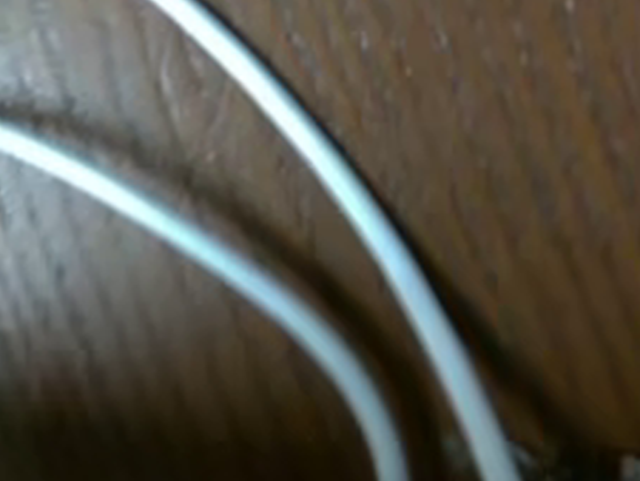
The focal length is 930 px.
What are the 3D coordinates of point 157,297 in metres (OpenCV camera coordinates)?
(-0.018, 0.007, 0.104)

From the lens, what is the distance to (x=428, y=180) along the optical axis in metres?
0.10

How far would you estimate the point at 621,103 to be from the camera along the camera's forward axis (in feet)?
0.33

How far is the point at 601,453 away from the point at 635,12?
0.04m

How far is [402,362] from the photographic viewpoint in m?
0.10

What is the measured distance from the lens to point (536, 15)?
0.330 feet

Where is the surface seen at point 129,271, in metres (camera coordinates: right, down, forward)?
(-0.022, 0.004, 0.104)

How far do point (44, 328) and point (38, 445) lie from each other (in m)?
0.01

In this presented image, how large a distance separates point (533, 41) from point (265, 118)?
0.090 feet

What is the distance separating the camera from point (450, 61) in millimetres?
101

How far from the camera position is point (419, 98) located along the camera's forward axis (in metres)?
0.10

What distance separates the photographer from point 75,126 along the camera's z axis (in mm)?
102

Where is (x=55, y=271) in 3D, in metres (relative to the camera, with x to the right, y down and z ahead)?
(-0.030, 0.004, 0.104)

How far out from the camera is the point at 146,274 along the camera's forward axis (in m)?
0.10

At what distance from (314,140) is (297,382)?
0.03 meters

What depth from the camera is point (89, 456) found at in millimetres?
106

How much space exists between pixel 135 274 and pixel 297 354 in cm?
2.0

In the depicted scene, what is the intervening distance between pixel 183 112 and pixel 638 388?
0.06 metres
